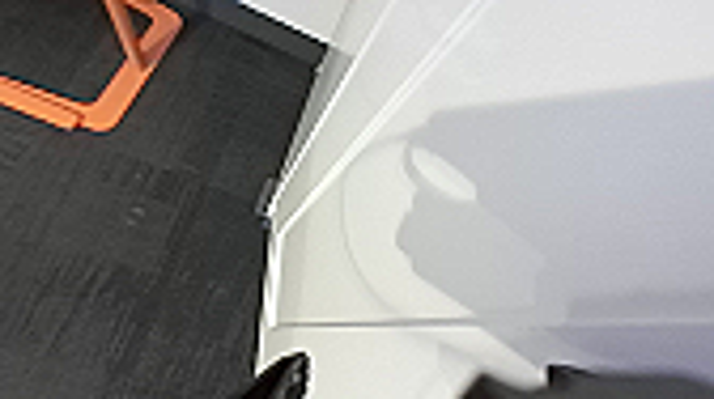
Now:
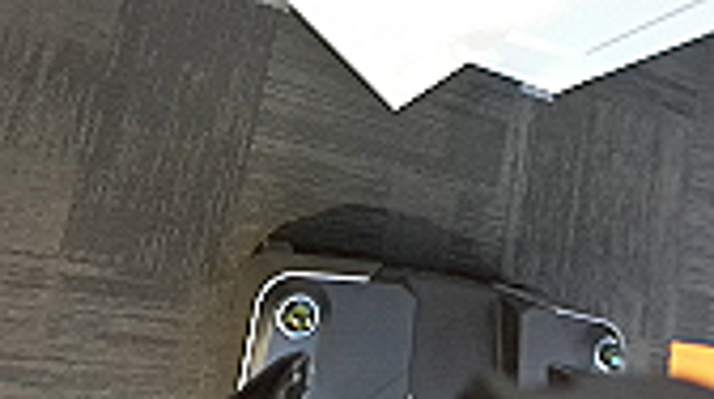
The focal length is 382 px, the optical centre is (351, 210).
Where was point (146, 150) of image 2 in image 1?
[164, 358]
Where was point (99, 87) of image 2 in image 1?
[138, 301]
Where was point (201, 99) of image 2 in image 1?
[218, 312]
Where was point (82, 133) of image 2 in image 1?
[114, 343]
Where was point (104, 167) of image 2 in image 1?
[125, 373]
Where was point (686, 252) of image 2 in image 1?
out of view
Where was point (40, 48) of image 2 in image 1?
[99, 270]
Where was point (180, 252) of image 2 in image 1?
out of view
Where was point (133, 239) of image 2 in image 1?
out of view
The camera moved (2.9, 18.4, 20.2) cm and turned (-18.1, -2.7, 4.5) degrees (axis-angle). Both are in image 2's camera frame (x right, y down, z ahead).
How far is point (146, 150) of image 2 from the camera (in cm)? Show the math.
Match in image 1: (164, 358)
Lens distortion: small
With the camera's turn undone = (164, 358) rotated by (18.1, 2.7, -4.5) degrees = (205, 241)
Shift in y = 241 - 150 = 91 px
Pixels from centre = 241 - 210 = 31 px
Depth = (focal length * move down - pixels from centre * move ahead) / shift = (382 * 18.4 - 31 * 20.2) / 91 = (7028.8 - 626.2) / 91 = 6402.6 / 91 = 70.4 cm
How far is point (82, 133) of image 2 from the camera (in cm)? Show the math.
Match in image 1: (114, 343)
Lens distortion: small
With the camera's turn undone = (114, 343) rotated by (18.1, 2.7, -4.5) degrees = (157, 231)
Shift in y = 231 - 133 = 98 px
Pixels from centre = 231 - 210 = 21 px
Depth = (focal length * move down - pixels from centre * move ahead) / shift = (382 * 18.4 - 21 * 20.2) / 98 = (7028.8 - 424.2) / 98 = 6604.6 / 98 = 67.4 cm
